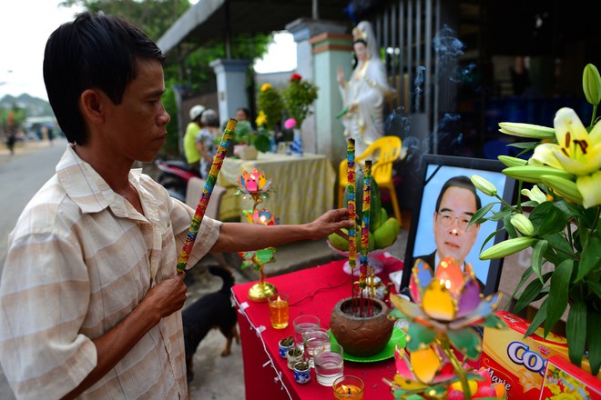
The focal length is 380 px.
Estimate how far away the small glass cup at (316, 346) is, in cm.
129.7
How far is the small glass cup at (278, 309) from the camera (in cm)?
153.8
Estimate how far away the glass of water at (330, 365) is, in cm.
118.2
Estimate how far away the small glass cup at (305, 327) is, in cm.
142.4
